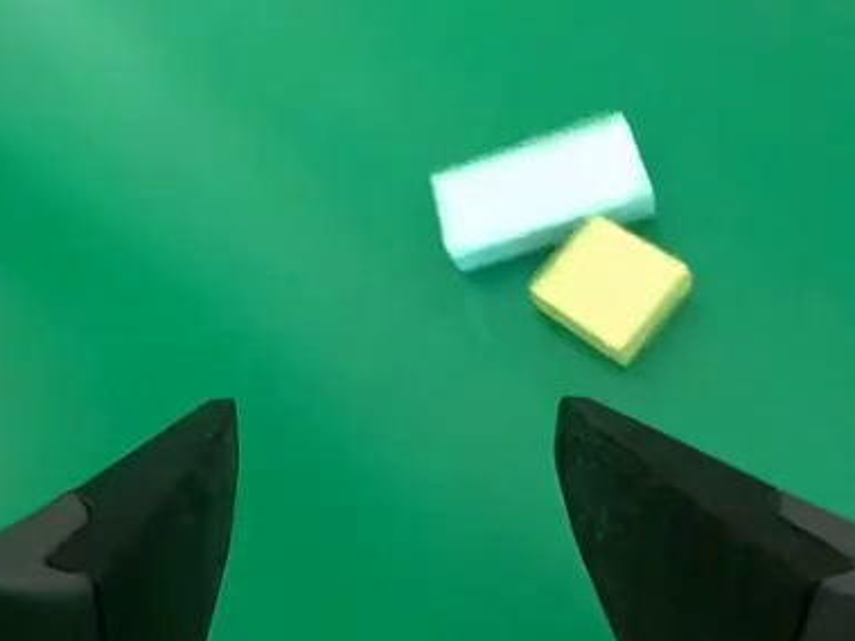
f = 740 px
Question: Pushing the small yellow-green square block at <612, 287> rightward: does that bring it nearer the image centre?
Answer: No

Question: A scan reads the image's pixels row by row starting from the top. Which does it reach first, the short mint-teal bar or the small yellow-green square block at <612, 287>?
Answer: The short mint-teal bar

